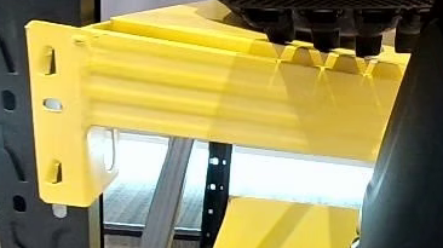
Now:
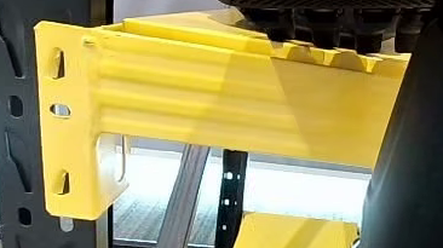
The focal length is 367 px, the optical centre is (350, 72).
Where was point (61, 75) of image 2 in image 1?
[52, 72]
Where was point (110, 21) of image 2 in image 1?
[98, 19]
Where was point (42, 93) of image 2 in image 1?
[35, 89]
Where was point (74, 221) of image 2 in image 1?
[67, 208]
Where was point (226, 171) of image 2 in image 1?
[212, 156]
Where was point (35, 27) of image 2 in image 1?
[26, 26]
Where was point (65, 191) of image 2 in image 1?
[58, 180]
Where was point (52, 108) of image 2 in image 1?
[45, 102]
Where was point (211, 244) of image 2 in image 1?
[197, 228]
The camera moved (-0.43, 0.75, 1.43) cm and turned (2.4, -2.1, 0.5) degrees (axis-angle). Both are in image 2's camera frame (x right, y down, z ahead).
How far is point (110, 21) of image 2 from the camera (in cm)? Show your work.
Same point in image 1: (98, 19)
Lens distortion: small
Without the rotation = (98, 19) rotated by (-2.4, 2.1, -0.5) degrees = (118, 38)
Shift in y = 38 − 21 = 17 px
Pixels from centre = 38 − 72 = -34 px
Depth = (focal length × move down − pixels from centre × move ahead) ÷ shift = (367 × 0.75 − (-34) × 1.43) ÷ 17 = (275.25 − (-48.62)) ÷ 17 = 323.87 ÷ 17 = 19.1 cm
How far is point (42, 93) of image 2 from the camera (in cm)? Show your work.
Same point in image 1: (35, 89)
Lens distortion: small
Without the rotation = (35, 89) rotated by (-2.4, 2.1, -0.5) degrees = (57, 106)
Shift in x = 57 − 42 = 15 px
Pixels from centre = 57 − 350 = -293 px
Depth = (focal length × move right − pixels from centre × move ahead) ÷ shift = (367 × (-0.43) − (-293) × 1.43) ÷ 15 = (-157.81 − (-418.99)) ÷ 15 = 261.18 ÷ 15 = 17.4 cm
